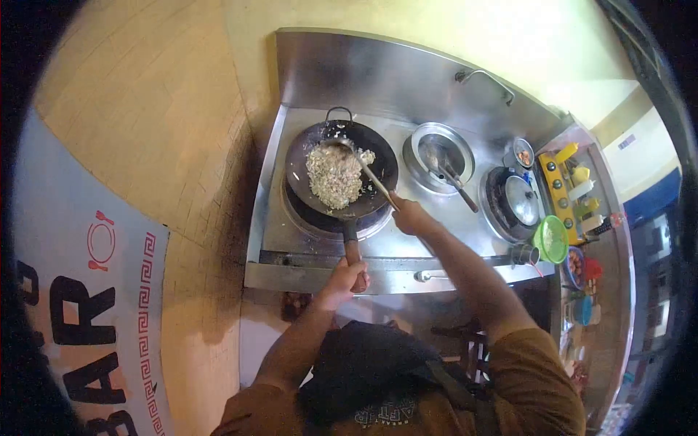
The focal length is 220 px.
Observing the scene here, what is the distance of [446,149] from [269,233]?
804 millimetres

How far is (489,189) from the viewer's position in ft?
2.769

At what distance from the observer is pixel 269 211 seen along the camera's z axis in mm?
693

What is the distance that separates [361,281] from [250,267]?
33.9 cm

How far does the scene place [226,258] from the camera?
0.912m

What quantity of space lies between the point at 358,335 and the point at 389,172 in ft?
1.769

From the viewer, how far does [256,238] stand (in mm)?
635

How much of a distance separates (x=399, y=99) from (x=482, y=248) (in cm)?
76.6

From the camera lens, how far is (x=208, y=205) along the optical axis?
72.0cm

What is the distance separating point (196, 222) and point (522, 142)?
4.924ft

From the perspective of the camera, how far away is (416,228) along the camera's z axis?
45.2 centimetres

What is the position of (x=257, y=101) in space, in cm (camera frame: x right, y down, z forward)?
(-47.6, -55.6, 92.0)

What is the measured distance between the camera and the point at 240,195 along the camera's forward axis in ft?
3.491

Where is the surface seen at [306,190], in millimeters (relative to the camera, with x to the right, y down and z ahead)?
(-146, -75, 670)

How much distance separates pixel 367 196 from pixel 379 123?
37.2 cm

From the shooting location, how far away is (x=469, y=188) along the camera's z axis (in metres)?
0.888

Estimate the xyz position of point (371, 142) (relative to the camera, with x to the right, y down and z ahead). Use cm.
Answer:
(5.6, -25.3, 74.9)

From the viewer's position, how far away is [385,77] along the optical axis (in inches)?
36.87
